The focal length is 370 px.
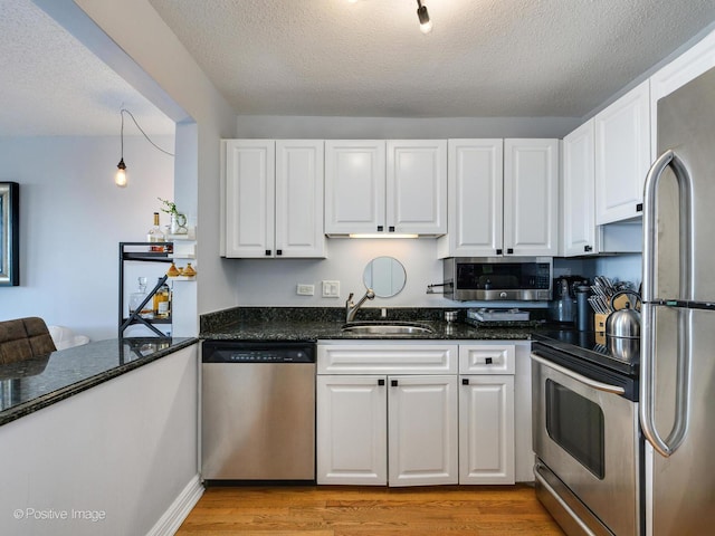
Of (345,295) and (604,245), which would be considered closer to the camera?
(604,245)

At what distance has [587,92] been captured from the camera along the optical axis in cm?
239

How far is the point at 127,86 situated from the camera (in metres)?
2.43

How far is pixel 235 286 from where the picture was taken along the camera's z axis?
2.73 meters

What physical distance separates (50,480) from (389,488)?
1.61m

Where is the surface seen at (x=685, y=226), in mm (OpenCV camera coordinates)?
(907, -116, 1032)

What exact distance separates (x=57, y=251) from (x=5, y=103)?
1.20 m

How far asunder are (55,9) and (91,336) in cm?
282

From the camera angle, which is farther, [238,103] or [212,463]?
[238,103]

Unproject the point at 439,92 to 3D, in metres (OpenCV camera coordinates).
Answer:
(0.52, -1.12, 2.38)

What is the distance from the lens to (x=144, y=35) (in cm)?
158

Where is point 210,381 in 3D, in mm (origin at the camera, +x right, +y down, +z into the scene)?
(-811, 626, 2061)

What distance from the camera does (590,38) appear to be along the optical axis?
1835 mm

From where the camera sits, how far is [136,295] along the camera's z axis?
107 inches

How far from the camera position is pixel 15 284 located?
323 centimetres

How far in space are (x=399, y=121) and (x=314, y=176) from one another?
0.84 meters

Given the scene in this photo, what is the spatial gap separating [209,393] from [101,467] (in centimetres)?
79

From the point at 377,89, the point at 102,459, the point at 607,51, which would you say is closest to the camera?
the point at 102,459

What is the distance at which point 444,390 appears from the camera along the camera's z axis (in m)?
2.08

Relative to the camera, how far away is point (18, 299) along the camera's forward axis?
10.7 feet

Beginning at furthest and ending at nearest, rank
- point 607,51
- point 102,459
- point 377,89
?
point 377,89
point 607,51
point 102,459

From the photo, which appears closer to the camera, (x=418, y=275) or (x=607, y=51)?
(x=607, y=51)

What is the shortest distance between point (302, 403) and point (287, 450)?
268mm
